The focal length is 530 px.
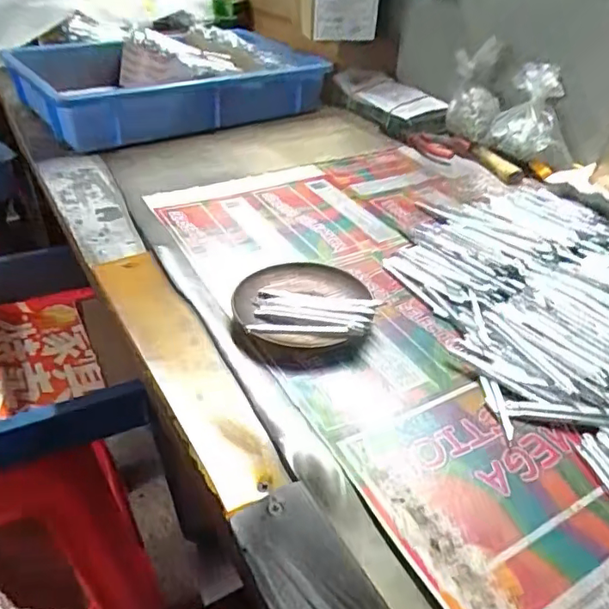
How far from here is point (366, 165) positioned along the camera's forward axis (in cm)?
69.2

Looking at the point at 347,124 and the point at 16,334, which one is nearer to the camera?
the point at 16,334

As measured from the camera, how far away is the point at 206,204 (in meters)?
0.608

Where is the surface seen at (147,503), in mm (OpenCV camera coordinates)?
(-300, 381, 1013)

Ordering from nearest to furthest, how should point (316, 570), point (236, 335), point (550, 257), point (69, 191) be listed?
point (316, 570), point (236, 335), point (550, 257), point (69, 191)

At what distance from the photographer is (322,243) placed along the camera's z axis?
0.544 metres

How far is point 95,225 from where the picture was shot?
1.813 feet

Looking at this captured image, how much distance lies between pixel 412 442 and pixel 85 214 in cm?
42.5

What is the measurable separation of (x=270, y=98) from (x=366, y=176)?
0.200 m

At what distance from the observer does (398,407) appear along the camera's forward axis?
14.73 inches

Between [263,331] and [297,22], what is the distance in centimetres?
77.9

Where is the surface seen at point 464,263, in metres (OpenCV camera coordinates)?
(0.150, -0.038, 0.496)

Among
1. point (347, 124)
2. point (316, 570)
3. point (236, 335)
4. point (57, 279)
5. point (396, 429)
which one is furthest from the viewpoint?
point (347, 124)

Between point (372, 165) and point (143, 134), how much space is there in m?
0.328

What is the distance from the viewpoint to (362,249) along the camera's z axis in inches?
21.34

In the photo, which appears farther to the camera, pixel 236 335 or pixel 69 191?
pixel 69 191

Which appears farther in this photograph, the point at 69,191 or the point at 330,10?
the point at 330,10

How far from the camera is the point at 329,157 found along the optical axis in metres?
0.710

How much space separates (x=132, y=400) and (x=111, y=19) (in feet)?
2.249

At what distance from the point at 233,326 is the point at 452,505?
0.212 m

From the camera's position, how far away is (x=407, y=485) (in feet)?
1.066

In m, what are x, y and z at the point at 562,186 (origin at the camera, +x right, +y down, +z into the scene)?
(0.310, -0.142, 0.635)

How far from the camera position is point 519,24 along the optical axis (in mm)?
713
